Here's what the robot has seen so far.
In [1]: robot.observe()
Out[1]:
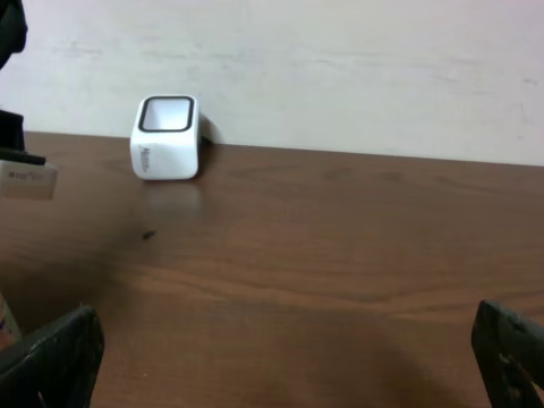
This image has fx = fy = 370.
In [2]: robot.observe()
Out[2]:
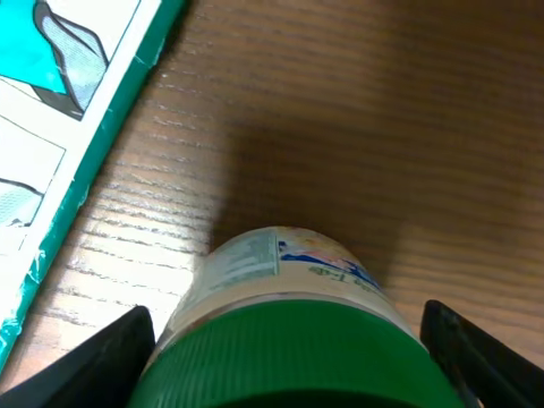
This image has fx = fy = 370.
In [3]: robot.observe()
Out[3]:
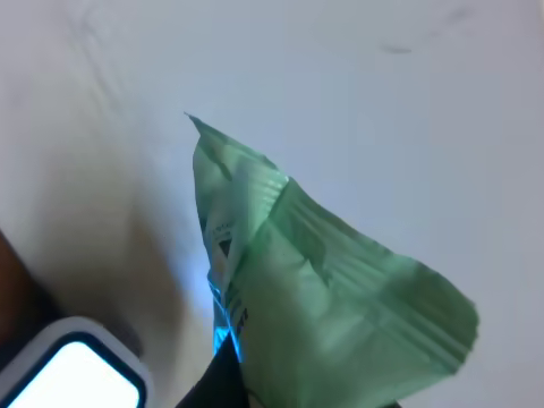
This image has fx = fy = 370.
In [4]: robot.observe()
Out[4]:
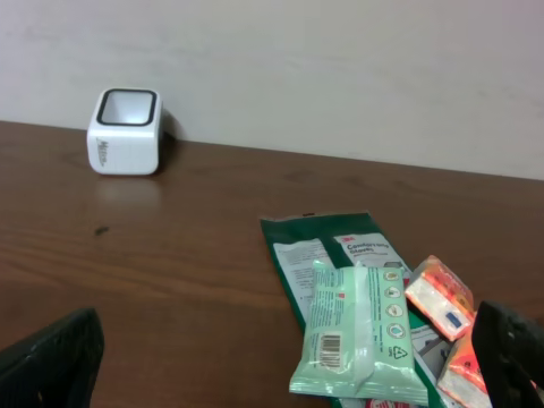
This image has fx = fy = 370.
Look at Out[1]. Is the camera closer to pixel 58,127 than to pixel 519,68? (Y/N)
N

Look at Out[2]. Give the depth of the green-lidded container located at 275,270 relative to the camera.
Approximately 8.7 cm

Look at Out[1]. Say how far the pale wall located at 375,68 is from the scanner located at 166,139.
Approximately 31.2 cm

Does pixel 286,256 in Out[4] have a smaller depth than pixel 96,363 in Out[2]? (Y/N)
N

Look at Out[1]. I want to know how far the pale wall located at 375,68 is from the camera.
Approximately 52.6 cm

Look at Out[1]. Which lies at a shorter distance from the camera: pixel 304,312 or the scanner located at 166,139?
Pixel 304,312

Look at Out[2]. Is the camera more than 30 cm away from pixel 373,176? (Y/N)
N

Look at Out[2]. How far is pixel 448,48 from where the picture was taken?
Approximately 11.9 cm

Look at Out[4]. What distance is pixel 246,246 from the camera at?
Approximately 39.1 cm

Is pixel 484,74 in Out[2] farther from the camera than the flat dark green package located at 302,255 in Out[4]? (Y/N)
N

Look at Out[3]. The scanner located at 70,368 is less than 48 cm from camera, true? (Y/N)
Y

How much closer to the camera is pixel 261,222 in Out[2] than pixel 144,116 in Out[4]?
37.5 cm

